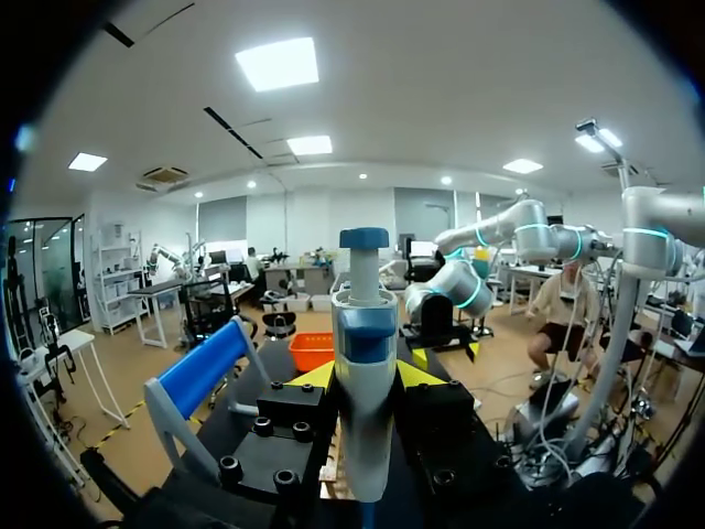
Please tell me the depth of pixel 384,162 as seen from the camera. I'd say 3781 mm.
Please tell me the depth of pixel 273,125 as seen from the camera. I'd say 2195 mm.
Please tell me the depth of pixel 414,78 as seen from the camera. I'd say 1465 mm.
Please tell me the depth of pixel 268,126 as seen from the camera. I'd say 2190 mm.
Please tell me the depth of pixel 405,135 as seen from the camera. I'd say 2743 mm.
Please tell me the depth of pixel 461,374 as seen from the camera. I'd say 1887 mm.
